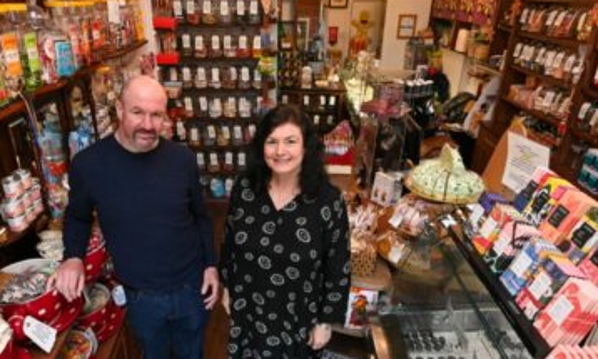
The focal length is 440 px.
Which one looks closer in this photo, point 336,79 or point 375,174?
point 375,174

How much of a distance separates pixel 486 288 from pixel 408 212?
2.49 feet

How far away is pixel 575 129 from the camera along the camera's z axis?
393cm

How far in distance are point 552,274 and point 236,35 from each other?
348 centimetres

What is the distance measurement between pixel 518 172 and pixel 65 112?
234cm

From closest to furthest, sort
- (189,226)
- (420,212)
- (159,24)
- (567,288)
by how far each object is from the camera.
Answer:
1. (567,288)
2. (189,226)
3. (420,212)
4. (159,24)

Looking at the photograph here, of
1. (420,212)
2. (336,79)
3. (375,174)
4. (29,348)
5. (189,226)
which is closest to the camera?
(29,348)

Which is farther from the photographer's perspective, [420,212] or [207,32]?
[207,32]

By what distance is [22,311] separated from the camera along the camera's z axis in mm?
1474

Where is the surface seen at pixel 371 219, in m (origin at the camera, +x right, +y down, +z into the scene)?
(0.38, 0.21, 2.36)

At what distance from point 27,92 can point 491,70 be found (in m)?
5.27

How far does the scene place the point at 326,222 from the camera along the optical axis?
1.72 meters

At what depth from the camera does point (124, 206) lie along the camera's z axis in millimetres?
1709

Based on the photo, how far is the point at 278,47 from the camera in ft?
13.9

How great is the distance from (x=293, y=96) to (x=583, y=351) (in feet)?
16.1

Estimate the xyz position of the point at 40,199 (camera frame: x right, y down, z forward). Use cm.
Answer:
(-108, 8, 178)

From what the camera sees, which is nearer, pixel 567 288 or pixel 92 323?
pixel 567 288

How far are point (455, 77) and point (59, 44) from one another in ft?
20.4

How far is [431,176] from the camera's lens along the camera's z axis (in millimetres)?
2173

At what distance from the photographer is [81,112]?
242 centimetres

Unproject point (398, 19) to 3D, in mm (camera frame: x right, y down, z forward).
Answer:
(1809, -2960, 8300)

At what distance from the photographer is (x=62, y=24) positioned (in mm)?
2081

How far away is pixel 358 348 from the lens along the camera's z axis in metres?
2.59
